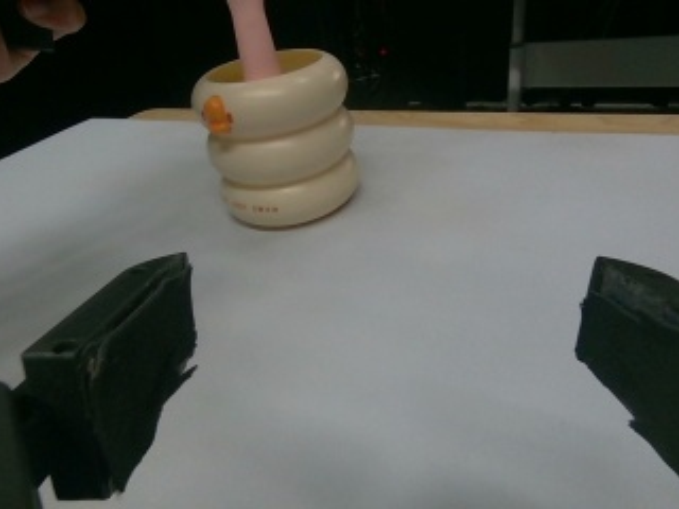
(1) Need depth of pixel x=582, y=64 from the camera.
Options: 1.483 m | 0.765 m
Solution: 1.483 m
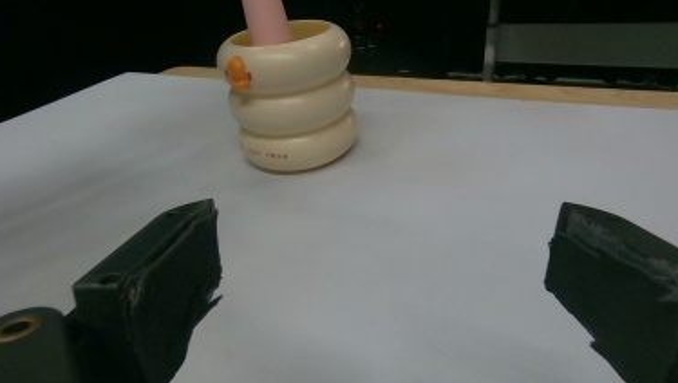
(2) Need depth of pixel x=71, y=351 from the camera.
Options: 0.079 m | 0.054 m
Solution: 0.054 m
